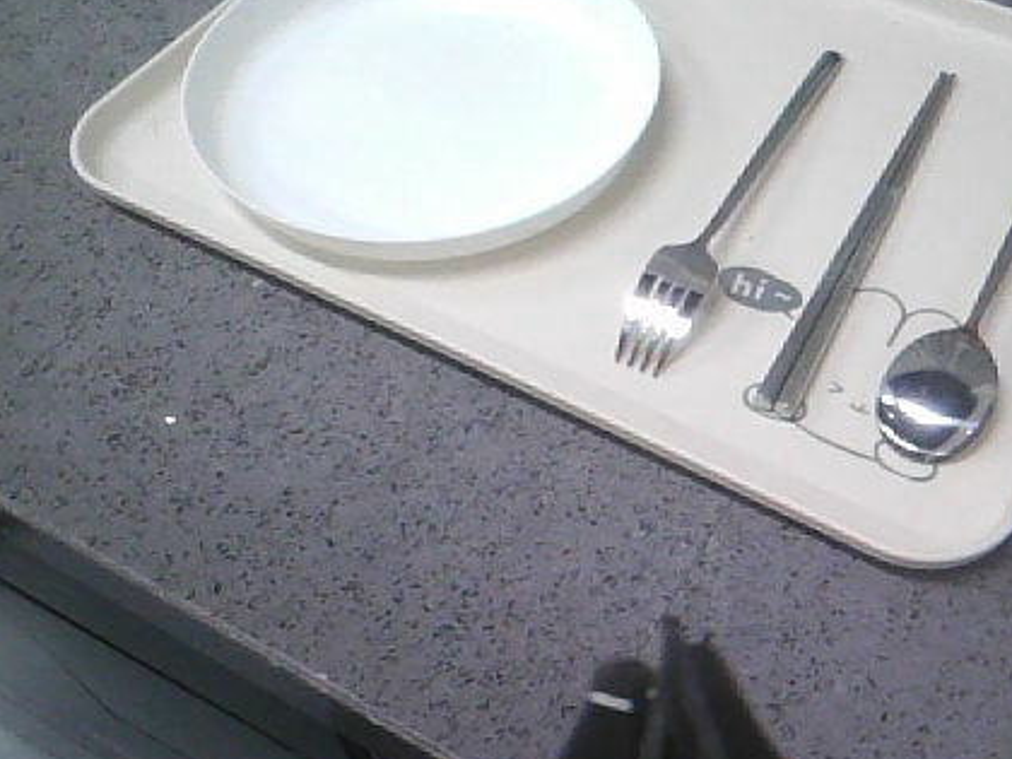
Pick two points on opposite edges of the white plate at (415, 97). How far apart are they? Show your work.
Actual size: about 18.3 cm
Edges: (184, 96), (656, 96)
Size in pixels = 656 - 184 = 472 px
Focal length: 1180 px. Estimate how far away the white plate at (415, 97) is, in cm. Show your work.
Depth = focal length * actual size / size in pixels = 1180 * 18.3 / 472 = 45.8 cm
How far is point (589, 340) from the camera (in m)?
0.411
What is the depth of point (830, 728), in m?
0.334
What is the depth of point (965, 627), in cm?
35.1
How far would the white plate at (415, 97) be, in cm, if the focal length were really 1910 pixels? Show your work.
Depth = focal length * actual size / size in pixels = 1910 * 18.3 / 472 = 74.1 cm
